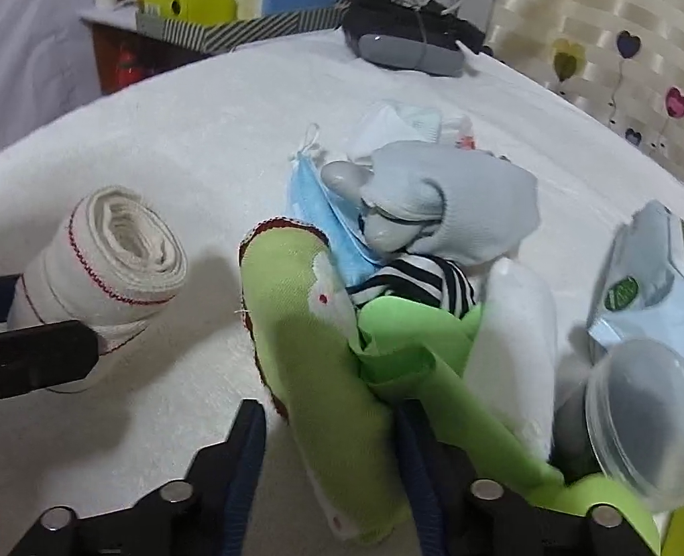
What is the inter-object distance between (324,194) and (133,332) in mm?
122

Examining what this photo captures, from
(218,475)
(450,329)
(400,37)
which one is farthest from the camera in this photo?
(400,37)

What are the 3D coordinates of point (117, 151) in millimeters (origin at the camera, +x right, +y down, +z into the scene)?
(-164, -97, 264)

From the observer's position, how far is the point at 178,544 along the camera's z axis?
6.0 cm

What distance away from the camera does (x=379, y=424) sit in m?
0.11

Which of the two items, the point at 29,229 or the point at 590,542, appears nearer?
the point at 590,542

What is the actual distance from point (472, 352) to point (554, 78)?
60.7 cm

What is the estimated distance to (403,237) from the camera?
0.549 ft

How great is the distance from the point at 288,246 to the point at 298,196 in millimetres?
87

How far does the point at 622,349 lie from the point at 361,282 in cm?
11.5

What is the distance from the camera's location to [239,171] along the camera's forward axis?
0.844 feet

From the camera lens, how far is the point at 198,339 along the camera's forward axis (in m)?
0.17

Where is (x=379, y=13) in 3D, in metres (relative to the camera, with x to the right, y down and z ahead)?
(0.044, -0.296, 0.390)

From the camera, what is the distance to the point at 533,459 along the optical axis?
0.11 meters

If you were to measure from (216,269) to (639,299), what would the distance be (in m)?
0.22

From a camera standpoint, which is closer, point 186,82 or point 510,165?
point 510,165

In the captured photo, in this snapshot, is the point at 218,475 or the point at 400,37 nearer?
the point at 218,475

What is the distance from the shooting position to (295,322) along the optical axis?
11.8 centimetres

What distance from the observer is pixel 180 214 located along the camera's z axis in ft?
0.74

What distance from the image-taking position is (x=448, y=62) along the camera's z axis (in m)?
0.42

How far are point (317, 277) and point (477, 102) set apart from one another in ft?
1.17

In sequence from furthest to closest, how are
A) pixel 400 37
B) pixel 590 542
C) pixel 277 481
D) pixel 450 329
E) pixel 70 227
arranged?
pixel 400 37 > pixel 450 329 > pixel 277 481 > pixel 70 227 > pixel 590 542

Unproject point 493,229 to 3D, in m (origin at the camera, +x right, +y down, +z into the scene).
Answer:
(0.065, -0.022, 0.168)
